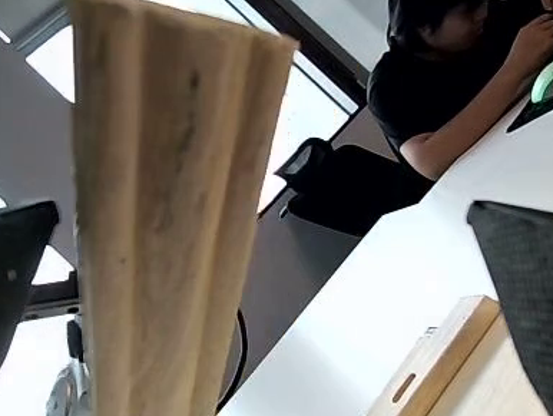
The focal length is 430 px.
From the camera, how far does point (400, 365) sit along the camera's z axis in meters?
0.432

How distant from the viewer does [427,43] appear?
3.165 feet

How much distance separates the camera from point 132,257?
0.294 ft

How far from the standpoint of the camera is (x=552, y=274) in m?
0.072

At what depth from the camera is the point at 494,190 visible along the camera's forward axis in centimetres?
63.5

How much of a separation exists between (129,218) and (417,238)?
27.56 inches

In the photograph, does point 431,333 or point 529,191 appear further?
point 529,191

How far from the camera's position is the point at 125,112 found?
0.077 metres

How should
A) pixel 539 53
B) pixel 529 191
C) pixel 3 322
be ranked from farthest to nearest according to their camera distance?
pixel 539 53 > pixel 529 191 > pixel 3 322

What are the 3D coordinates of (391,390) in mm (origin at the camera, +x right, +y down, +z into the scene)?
(104, 166, 407)

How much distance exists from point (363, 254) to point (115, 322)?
856mm

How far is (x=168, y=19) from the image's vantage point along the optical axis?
72 millimetres

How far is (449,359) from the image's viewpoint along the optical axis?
37.9 cm

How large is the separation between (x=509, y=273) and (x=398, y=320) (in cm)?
49.1

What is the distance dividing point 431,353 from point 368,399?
104 millimetres

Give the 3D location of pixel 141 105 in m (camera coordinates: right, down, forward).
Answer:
(-0.025, -0.019, 0.077)

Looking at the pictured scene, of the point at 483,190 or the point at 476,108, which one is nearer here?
the point at 483,190

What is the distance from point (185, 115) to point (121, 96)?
0.039 ft

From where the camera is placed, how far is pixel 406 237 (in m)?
0.790

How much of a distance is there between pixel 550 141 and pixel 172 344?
2.141ft

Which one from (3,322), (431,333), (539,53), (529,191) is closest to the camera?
(3,322)

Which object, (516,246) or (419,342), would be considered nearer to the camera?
(516,246)

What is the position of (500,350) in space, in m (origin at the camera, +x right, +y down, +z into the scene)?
(0.157, 0.100, 0.321)
